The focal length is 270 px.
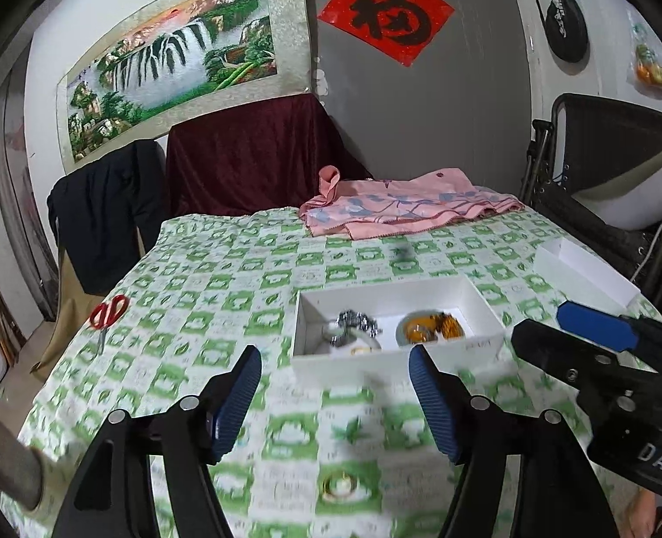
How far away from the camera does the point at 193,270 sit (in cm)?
43.6

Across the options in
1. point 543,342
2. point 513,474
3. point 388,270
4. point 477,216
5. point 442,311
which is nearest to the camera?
point 543,342

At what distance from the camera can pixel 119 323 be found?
320 mm

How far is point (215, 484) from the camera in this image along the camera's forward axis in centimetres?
13.9

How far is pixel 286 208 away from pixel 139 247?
568mm

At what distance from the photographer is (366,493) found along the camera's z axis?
13.3cm

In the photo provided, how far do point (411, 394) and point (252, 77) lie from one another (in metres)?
0.86

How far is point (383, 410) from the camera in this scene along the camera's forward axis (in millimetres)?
193

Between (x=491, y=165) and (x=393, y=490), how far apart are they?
3.180ft

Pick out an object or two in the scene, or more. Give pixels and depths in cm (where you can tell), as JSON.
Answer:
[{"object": "black chair", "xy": [607, 167]}, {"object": "white open box", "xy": [379, 360], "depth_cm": 19.8}, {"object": "gold ring", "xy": [342, 487]}, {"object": "pink cloth", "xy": [401, 206], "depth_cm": 53.9}]

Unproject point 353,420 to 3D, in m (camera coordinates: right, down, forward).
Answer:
(0.017, 0.118, 0.188)

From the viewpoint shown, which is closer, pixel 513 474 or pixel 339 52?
pixel 513 474

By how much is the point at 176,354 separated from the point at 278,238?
300mm

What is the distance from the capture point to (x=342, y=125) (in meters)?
0.75

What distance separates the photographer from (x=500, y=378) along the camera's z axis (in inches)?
7.71

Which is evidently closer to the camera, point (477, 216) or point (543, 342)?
point (543, 342)

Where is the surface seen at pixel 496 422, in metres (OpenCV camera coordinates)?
(0.049, 0.045, 0.059)

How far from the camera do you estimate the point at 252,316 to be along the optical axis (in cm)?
31.2
